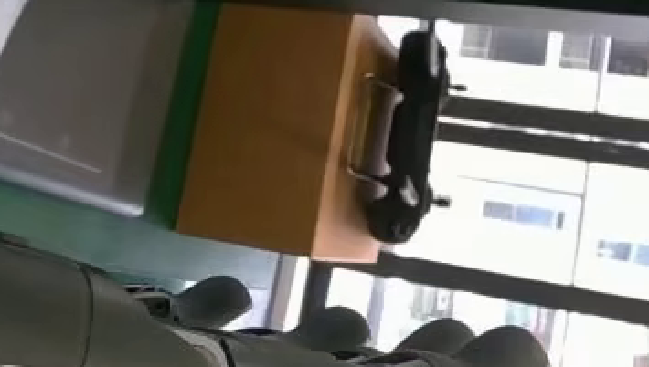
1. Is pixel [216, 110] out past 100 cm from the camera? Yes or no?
No.
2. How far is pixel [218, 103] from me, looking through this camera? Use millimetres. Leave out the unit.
652
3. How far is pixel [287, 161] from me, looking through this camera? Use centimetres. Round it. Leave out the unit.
63
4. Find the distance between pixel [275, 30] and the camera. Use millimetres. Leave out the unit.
643
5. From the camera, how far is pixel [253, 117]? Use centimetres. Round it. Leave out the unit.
64
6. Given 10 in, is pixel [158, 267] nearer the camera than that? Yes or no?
No.
